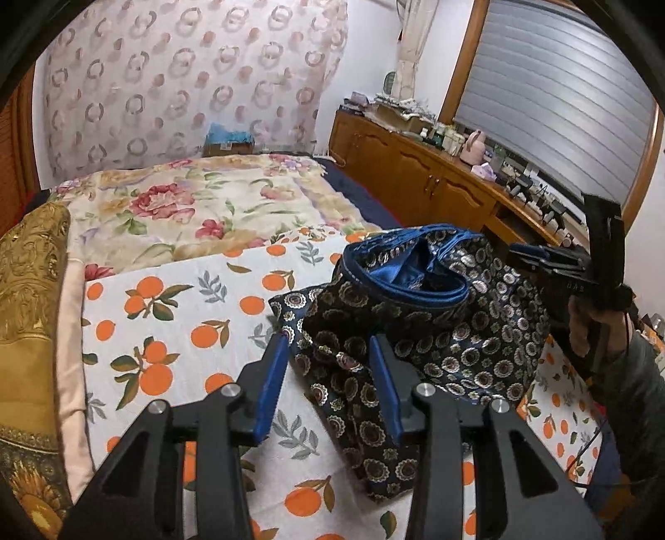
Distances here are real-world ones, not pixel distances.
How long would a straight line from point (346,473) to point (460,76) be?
215.5 centimeters
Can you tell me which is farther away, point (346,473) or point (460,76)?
point (460,76)
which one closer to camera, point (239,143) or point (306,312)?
point (306,312)
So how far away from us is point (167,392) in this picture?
13.4 centimeters
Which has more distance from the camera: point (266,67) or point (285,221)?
point (266,67)
